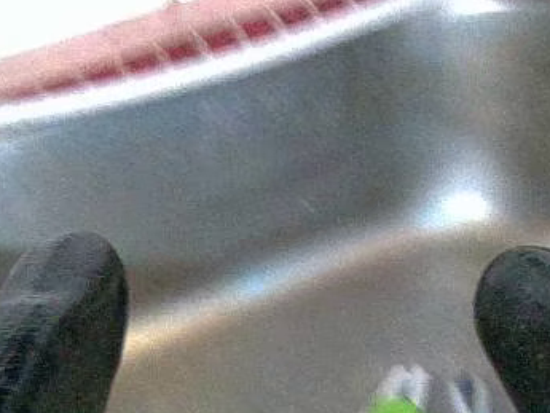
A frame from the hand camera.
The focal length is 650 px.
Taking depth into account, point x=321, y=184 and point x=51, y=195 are 13.7 cm apart.
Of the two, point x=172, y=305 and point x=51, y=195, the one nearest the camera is point x=51, y=195.
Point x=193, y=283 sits 34.5 cm from the camera.
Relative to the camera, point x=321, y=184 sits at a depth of 34.3 cm.
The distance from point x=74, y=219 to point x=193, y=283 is 7.5 cm.
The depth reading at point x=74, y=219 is 30.4 cm.
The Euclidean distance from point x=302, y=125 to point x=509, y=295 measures 23.3 cm.
